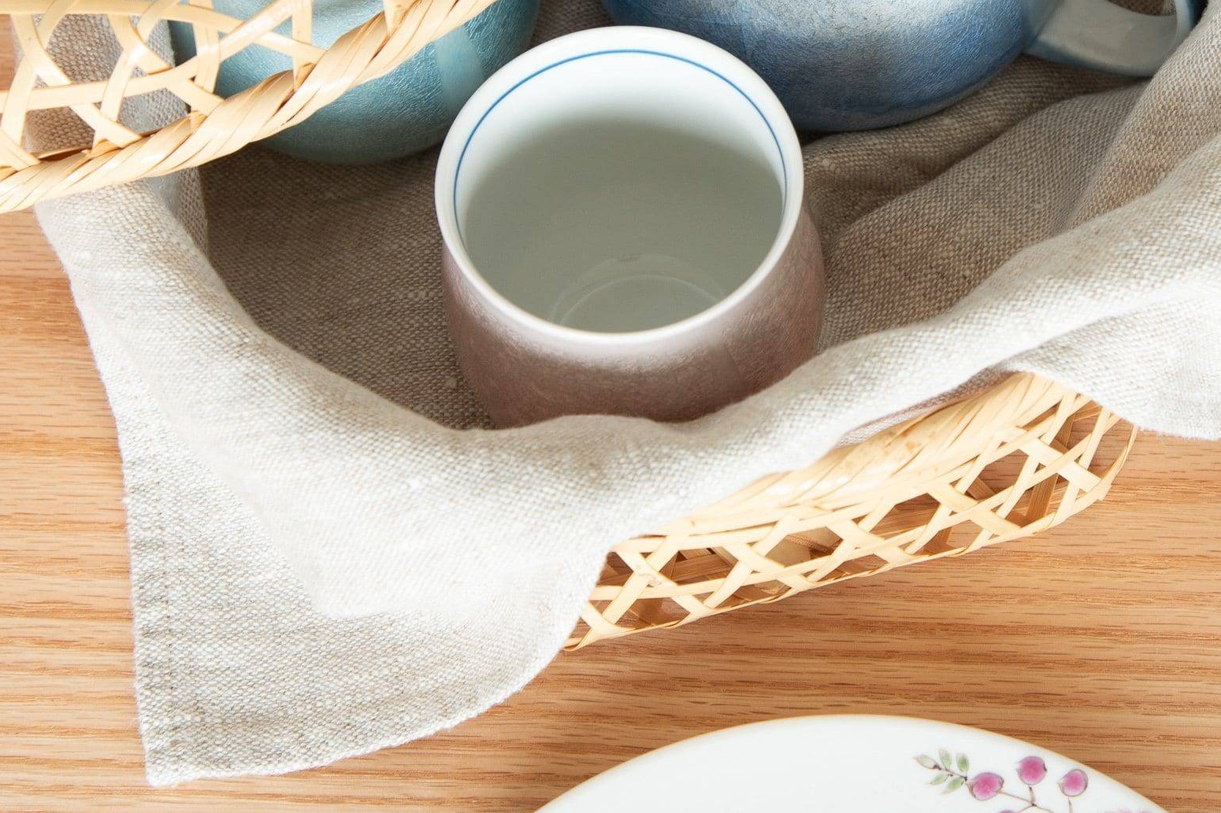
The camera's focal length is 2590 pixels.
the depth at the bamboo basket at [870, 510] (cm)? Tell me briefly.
52.2 cm.

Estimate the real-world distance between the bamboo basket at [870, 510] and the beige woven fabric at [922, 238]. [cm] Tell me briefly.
Close to 8.3 cm.

